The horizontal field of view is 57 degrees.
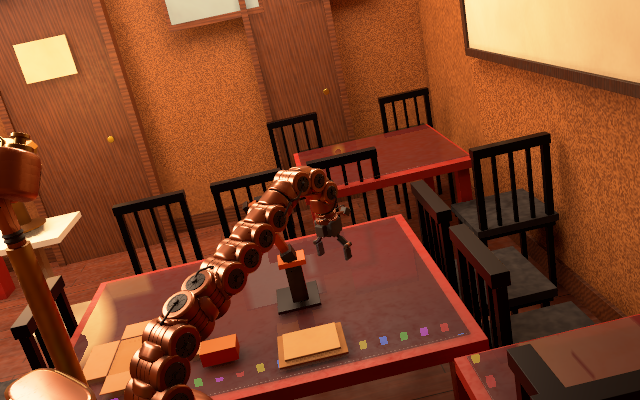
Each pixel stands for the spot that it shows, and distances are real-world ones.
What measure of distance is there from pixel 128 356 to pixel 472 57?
9.542 ft

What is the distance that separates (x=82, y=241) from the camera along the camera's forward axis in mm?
5049

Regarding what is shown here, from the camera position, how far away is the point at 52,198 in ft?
16.081

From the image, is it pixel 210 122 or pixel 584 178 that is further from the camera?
pixel 210 122

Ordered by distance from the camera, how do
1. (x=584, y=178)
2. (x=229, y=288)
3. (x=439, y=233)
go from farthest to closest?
(x=584, y=178), (x=439, y=233), (x=229, y=288)

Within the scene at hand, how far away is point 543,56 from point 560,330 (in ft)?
4.338

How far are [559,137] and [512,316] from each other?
108.9cm

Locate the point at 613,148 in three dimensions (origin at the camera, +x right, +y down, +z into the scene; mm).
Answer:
(1233, -216, 2453)

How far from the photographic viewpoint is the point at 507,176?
147.24 inches

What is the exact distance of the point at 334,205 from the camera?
5.796 feet

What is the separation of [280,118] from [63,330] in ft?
12.060

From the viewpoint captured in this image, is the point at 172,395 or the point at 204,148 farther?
the point at 204,148

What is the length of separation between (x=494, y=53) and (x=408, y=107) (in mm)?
1830

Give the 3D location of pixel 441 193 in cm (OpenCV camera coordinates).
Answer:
(101.3, -5.4, 487.0)

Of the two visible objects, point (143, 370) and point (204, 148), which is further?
point (204, 148)

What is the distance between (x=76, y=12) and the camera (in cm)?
446.4

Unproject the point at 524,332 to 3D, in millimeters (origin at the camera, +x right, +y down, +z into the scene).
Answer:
(759, 492, 2168)

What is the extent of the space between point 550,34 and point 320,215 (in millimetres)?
1571

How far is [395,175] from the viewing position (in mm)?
3326

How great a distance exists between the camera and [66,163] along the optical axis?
15.817 feet

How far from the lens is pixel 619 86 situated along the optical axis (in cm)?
218.1

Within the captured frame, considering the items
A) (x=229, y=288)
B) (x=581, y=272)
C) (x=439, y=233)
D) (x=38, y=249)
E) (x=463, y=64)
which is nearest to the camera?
(x=229, y=288)

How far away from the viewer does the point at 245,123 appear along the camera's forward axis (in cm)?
502.5
